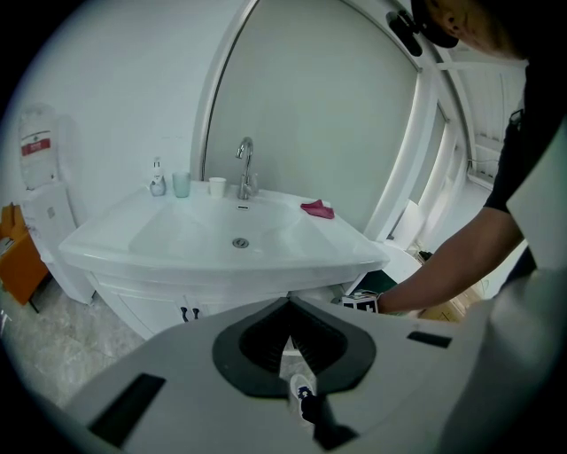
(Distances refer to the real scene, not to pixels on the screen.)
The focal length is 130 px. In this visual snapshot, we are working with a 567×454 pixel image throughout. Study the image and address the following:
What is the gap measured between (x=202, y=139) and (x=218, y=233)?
0.512 m

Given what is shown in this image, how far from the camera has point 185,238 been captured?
43.5 centimetres

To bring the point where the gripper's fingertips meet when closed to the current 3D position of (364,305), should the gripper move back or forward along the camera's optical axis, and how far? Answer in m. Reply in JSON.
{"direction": "forward", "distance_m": 0.148}

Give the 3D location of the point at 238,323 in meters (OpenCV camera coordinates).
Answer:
(-0.026, 0.052, 0.063)

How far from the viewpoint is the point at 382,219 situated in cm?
121.4

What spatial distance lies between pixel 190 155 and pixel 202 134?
0.576 ft

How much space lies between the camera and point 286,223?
0.659m

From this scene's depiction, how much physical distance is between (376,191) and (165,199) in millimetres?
1562

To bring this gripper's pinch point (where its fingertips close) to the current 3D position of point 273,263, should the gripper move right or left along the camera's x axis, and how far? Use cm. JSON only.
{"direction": "left", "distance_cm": 3.5}

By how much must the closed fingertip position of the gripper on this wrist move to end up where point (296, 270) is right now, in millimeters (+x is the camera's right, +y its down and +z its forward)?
(14, 36, 175)

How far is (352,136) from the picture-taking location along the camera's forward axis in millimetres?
797

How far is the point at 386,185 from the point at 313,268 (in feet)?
4.545

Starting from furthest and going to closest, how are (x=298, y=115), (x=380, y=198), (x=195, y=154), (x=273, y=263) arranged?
(x=380, y=198) > (x=298, y=115) > (x=195, y=154) > (x=273, y=263)

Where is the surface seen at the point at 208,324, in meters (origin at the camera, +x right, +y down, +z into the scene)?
(-0.044, 0.054, 0.060)

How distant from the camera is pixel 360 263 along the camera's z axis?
1.199 feet

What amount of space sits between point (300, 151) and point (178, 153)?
2.188 ft

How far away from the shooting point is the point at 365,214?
1.252m

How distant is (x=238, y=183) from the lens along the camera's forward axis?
754mm

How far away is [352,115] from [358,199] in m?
0.697

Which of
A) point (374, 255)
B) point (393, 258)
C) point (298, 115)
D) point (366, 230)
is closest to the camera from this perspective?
point (374, 255)

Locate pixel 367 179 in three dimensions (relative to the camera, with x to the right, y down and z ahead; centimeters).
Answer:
(71.5, -43.9, 103.5)

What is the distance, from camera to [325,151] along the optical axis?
808 mm

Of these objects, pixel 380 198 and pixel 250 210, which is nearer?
pixel 250 210

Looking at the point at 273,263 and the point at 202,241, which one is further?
the point at 202,241

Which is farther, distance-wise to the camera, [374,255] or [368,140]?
[368,140]

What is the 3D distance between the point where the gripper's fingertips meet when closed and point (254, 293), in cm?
27.5

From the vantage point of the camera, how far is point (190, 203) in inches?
18.71
